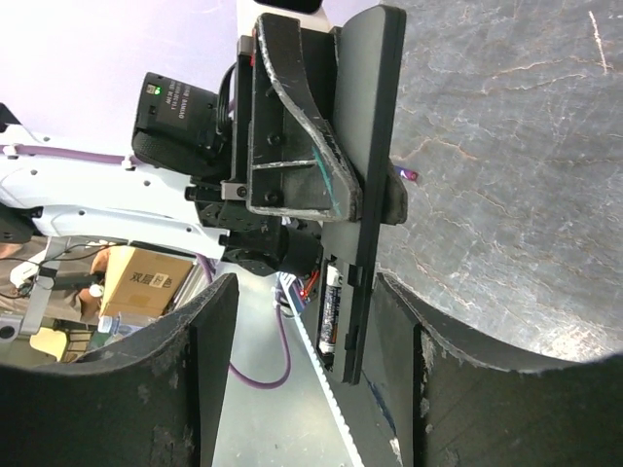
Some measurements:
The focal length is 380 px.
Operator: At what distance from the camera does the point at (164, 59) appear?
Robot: About 0.597 metres.
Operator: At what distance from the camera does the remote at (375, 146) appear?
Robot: About 0.138 metres.
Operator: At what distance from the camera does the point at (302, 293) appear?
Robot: About 0.542 metres.
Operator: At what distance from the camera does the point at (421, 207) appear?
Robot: About 0.421 metres.
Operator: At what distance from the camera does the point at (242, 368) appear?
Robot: About 0.628 metres.
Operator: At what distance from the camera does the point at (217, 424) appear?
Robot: About 0.114 metres.
